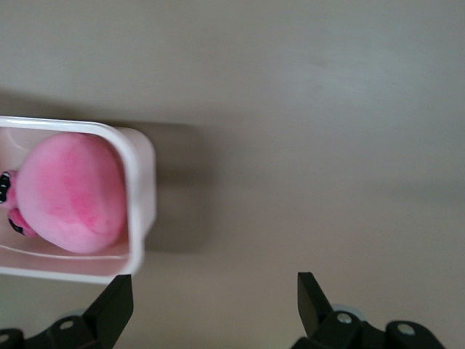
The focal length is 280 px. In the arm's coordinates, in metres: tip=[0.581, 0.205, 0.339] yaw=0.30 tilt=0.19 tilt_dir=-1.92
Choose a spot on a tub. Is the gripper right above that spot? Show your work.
Tub: at (143, 182)
Spot straight below the gripper: (247, 158)
Offset right in the picture: about -0.144 m
Offset up in the picture: about -0.012 m
Picture right, in the arm's axes = (cos(yaw), sin(yaw)) = (cos(0.30), sin(0.30)) = (0.955, 0.296)
Picture up, in the arm's axes = (-sin(yaw), cos(yaw)) = (-0.296, 0.955)
Move = offset right * picture right + offset up * picture up = -0.144 * (0.955, 0.296) + (-0.012) * (-0.296, 0.955) = (-0.134, -0.054) m
New position = tip + move = (0.581, 0.205) + (-0.134, -0.054) = (0.447, 0.151) m
Length of the move = sqrt((-0.134)^2 + (-0.054)^2) = 0.144 m
Lined up (within 0.02 m)? 0.144 >= 0.02, so no
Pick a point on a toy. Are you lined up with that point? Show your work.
Toy: at (73, 193)
Spot straight below the gripper: (247, 158)
Offset right in the picture: about -0.236 m
Offset up in the picture: about -0.022 m
Picture right, in the arm's axes = (cos(yaw), sin(yaw)) = (cos(0.30), sin(0.30)) = (0.955, 0.296)
Picture up, in the arm's axes = (-sin(yaw), cos(yaw)) = (-0.296, 0.955)
Move = offset right * picture right + offset up * picture up = -0.236 * (0.955, 0.296) + (-0.022) * (-0.296, 0.955) = (-0.219, -0.091) m
New position = tip + move = (0.581, 0.205) + (-0.219, -0.091) = (0.362, 0.114) m
Length of the move = sqrt((-0.219)^2 + (-0.091)^2) = 0.237 m
Lined up (within 0.02 m)? 0.237 >= 0.02, so no
